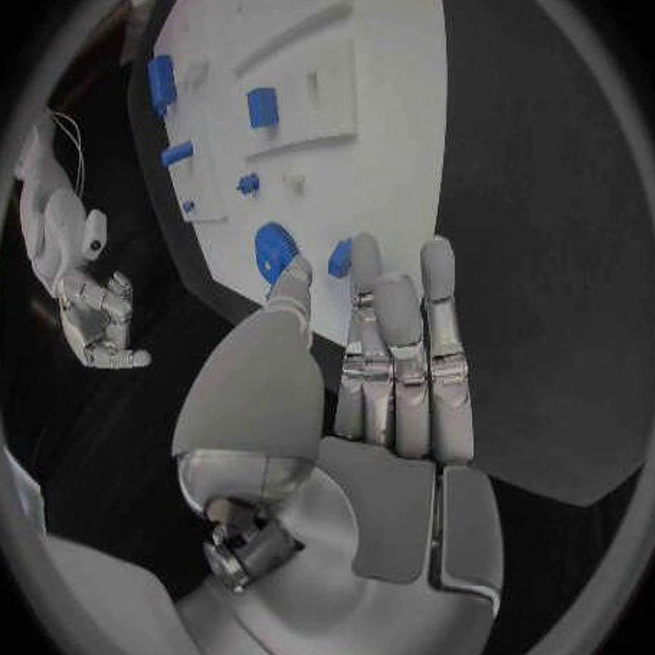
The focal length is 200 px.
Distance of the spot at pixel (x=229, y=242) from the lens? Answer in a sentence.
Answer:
The camera is separated from the spot at pixel (x=229, y=242) by 9.6 in.
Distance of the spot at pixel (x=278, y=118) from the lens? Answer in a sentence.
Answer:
The camera is separated from the spot at pixel (x=278, y=118) by 4.2 in.
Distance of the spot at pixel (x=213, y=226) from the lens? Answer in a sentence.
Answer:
The camera is separated from the spot at pixel (x=213, y=226) by 9.7 in.
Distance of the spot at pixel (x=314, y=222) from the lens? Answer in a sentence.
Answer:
The camera is separated from the spot at pixel (x=314, y=222) by 5.9 in.
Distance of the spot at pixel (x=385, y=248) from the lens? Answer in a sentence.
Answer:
The camera is separated from the spot at pixel (x=385, y=248) by 5.1 in.
